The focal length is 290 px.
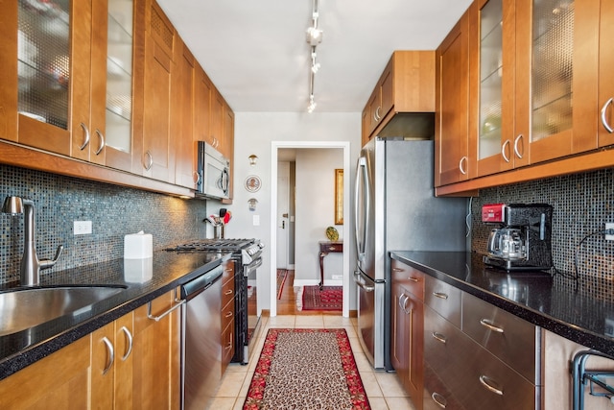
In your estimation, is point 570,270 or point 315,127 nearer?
point 570,270

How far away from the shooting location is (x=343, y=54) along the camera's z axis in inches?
89.5

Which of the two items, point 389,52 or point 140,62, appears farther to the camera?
point 389,52

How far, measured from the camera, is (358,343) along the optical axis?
9.29 feet

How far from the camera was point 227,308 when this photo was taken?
2.20 metres

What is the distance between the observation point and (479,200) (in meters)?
2.24

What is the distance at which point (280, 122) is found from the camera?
3.59 meters

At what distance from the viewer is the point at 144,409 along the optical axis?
1143 mm

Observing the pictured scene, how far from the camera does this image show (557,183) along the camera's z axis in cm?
154

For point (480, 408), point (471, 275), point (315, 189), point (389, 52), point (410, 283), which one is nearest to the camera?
point (480, 408)

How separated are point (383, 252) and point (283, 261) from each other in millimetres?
4313

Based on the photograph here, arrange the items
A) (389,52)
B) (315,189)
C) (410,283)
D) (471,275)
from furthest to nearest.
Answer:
1. (315,189)
2. (389,52)
3. (410,283)
4. (471,275)

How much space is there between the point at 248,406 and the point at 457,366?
4.36 ft

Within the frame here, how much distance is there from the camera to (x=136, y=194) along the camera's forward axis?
6.91 ft

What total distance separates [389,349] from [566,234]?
1.44 m

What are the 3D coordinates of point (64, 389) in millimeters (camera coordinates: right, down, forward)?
(-634, 482, 764)

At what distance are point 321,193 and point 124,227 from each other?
358 centimetres

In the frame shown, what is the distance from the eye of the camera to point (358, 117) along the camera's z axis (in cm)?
357

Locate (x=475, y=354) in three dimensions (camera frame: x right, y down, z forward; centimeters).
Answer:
(68, 60, 118)

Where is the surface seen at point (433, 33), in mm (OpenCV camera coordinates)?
(877, -1194, 2027)

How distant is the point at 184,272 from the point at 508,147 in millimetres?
1711

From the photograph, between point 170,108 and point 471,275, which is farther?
point 170,108

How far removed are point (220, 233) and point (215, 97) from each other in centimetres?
152
